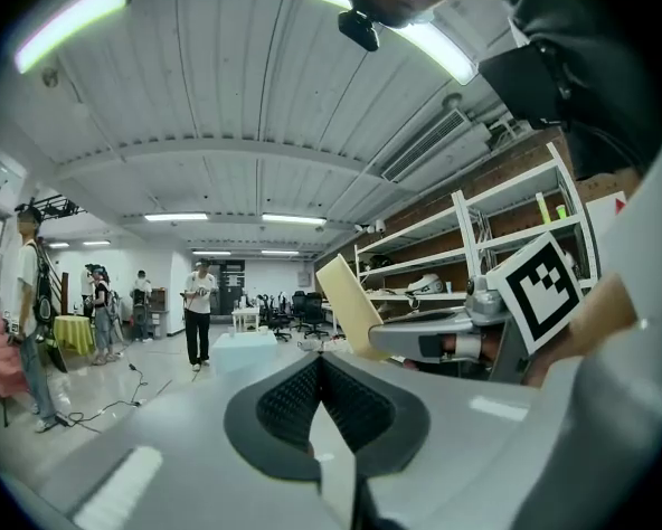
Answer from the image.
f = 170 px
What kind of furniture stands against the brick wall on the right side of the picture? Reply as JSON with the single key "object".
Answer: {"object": "white shelving unit"}
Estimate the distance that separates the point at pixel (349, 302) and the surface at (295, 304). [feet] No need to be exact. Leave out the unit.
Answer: 16
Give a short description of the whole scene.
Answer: This is a wide-angle view of a large indoor workspace with a white ribbed ceiling and bright strip lights. Several people stand on the left and in the middle, with office chairs further back. A dark gripper is in the foreground, and a black-and-white square marker is on the right.
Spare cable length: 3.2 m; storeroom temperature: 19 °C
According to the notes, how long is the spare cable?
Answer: 3.2 m
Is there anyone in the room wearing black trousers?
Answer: Yes, there is.
